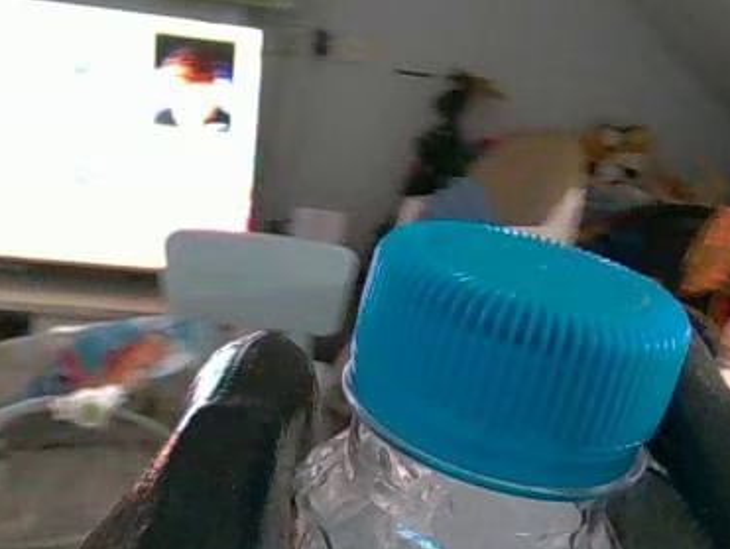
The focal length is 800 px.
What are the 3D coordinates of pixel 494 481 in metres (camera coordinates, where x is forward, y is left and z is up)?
(0.067, -0.011, -0.018)

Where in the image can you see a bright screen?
[4, 119]

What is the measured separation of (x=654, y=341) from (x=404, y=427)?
23 millimetres

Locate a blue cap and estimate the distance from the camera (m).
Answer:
(518,351), 0.063 m

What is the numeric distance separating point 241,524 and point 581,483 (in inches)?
1.14

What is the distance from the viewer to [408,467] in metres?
0.074

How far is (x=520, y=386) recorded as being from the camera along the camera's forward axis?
0.209 feet

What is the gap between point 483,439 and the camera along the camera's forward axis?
6.6 centimetres

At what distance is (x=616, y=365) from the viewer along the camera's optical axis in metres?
0.063

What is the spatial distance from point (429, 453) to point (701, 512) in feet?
0.076

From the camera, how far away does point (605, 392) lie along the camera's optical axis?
2.51 inches

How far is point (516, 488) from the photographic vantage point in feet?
0.220

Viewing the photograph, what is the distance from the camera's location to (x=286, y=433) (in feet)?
0.241

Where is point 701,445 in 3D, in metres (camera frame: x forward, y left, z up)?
(0.069, -0.030, -0.015)

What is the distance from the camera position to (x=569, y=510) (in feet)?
0.238

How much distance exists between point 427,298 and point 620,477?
0.93 inches
